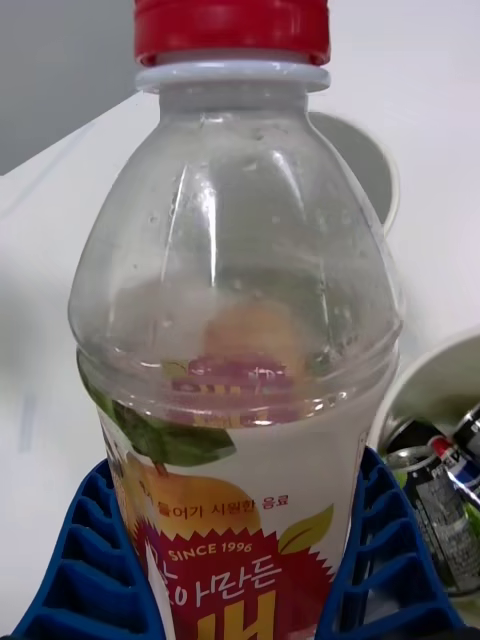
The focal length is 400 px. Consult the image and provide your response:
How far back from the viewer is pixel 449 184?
560 mm

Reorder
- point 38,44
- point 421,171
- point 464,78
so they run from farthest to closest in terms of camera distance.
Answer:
1. point 38,44
2. point 464,78
3. point 421,171

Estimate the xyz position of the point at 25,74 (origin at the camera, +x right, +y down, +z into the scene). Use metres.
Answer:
(-0.431, -0.509, 0.795)

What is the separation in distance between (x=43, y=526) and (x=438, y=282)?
0.580 m

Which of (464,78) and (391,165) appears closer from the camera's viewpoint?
(391,165)

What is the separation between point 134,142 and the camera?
749 mm

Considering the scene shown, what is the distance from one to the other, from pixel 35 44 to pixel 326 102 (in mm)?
595

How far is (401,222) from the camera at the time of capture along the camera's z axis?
1.820 feet

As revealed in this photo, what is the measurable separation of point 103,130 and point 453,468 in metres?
0.818

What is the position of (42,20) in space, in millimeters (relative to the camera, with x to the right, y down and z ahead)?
(-380, -596, 765)

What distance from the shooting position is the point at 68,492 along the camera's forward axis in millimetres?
483

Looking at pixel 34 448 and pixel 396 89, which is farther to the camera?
pixel 396 89

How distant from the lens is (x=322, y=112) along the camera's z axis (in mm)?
361

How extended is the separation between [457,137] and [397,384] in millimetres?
524

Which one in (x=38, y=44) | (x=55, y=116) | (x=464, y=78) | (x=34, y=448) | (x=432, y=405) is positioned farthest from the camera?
(x=55, y=116)

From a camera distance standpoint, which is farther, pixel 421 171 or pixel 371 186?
pixel 421 171

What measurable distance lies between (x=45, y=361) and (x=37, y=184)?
0.382 m

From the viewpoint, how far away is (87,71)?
86.5 centimetres

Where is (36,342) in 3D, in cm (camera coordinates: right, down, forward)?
(-30.1, 3.0, 59.1)

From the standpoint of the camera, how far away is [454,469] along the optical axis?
337 mm

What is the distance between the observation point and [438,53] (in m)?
0.667

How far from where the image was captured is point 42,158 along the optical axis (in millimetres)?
781

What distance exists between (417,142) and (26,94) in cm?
77.8
